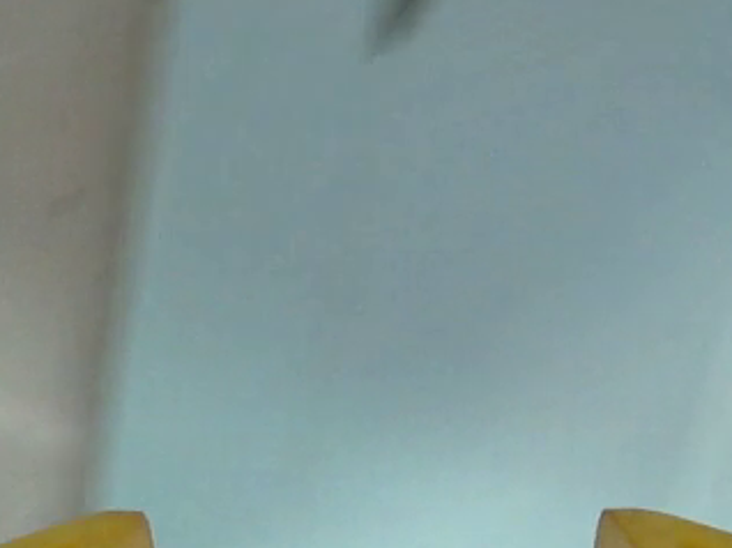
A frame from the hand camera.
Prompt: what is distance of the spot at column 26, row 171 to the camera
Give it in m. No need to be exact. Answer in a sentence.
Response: The spot at column 26, row 171 has a depth from the camera of 0.16 meters.

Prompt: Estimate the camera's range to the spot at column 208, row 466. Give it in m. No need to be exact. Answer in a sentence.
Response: Seen from the camera, the spot at column 208, row 466 lies at a depth of 0.20 meters.

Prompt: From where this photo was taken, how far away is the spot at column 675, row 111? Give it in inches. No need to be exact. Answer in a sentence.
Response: In camera coordinates, the spot at column 675, row 111 has a depth of 8 inches.

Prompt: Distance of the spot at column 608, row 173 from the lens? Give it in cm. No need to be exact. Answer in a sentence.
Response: The range from the camera to the spot at column 608, row 173 is 20 centimeters.

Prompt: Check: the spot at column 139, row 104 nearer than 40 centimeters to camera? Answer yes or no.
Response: yes

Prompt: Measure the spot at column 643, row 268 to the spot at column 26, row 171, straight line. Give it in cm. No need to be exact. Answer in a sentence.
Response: As the crow flies, the spot at column 643, row 268 to the spot at column 26, row 171 is 14 centimeters.

